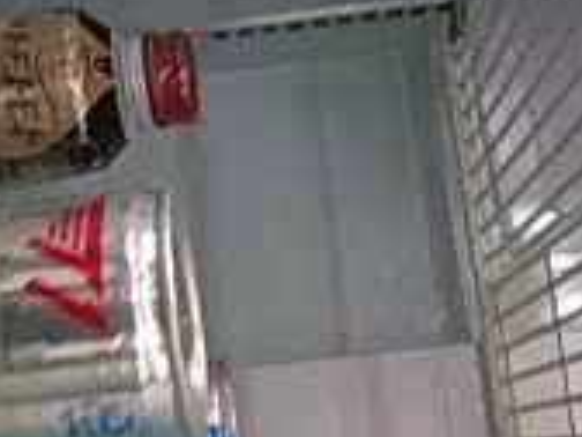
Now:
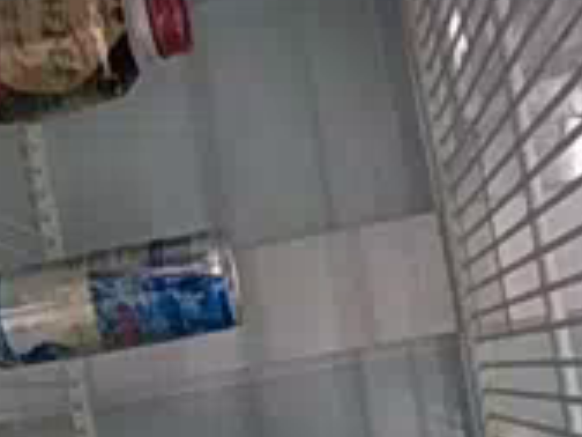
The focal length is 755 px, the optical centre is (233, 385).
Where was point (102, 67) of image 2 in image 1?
[77, 130]
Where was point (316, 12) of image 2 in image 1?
[340, 97]
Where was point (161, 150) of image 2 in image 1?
hidden
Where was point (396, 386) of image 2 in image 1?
out of view
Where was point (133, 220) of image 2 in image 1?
hidden
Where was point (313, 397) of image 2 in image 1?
out of view
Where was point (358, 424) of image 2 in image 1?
out of view
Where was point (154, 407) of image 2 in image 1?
out of view
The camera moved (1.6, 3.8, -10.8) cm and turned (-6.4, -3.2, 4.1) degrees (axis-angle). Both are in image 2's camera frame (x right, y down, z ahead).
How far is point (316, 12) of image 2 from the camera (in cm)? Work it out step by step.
Same point in image 1: (340, 97)
Lens distortion: small
Without the rotation = (340, 97) rotated by (6.4, 3.2, -4.1) degrees = (365, -17)
Parallax in x = 365 - 316 = 49 px
Pixels from centre = 365 - 233 = 132 px
Depth = (focal length × move right - pixels from centre × move ahead) / parallax = (755 × 1.6 - 132 × (-10.8)) / 49 = (1208 - (-1425.6)) / 49 = 2633.6 / 49 = 53.7 cm
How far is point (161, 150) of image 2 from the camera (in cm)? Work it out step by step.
Same point in image 1: hidden, so can't triangulate
Depth ≈ 55.7 cm
